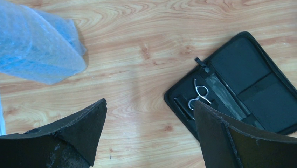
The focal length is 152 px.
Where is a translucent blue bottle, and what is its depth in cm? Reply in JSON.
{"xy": [35, 52], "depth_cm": 20.9}
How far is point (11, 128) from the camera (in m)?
0.319
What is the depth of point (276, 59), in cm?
32.7
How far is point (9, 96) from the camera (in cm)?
32.0
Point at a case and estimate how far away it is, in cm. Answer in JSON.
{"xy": [252, 77], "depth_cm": 30.4}
